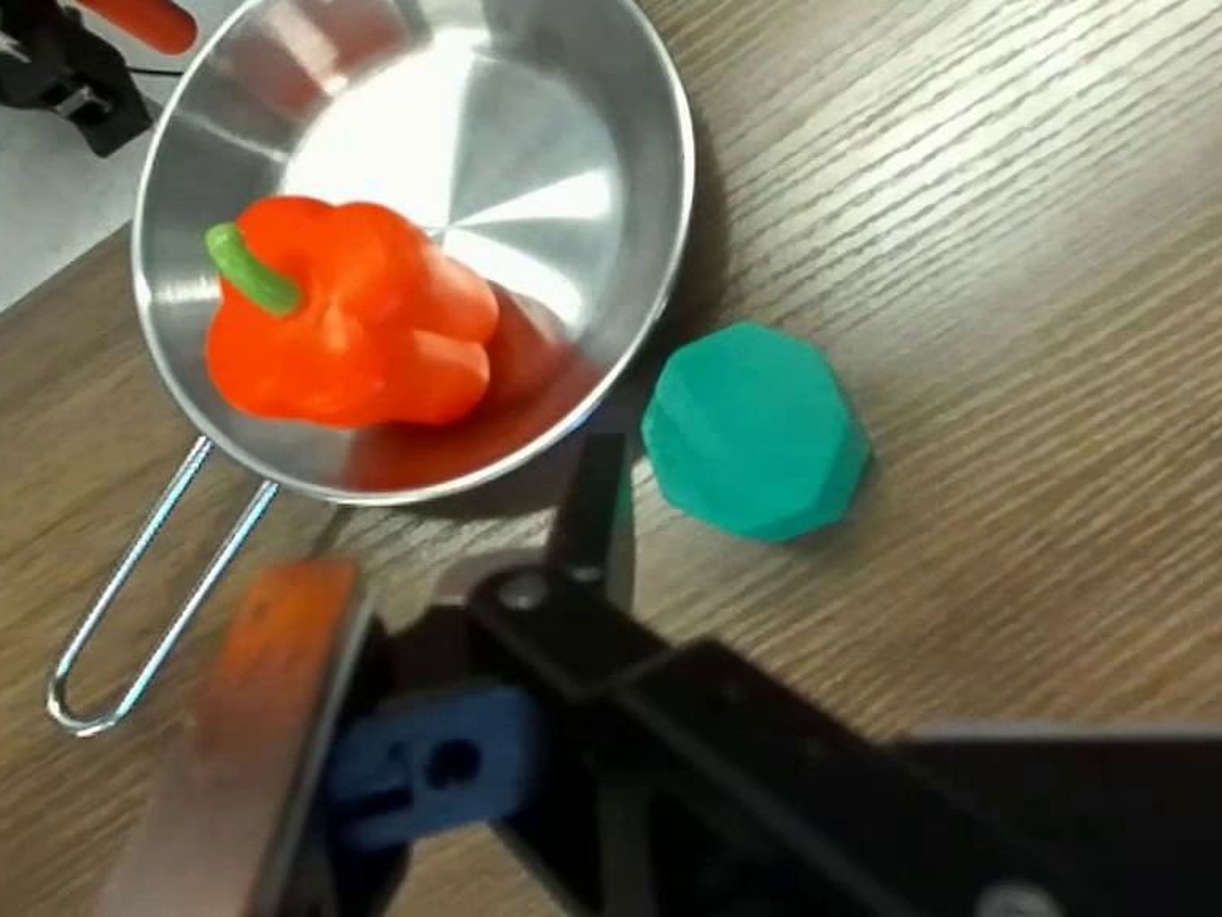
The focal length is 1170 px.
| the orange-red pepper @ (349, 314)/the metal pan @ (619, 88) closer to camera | The orange-red pepper. |
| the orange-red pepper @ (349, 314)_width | 5.9 cm. |
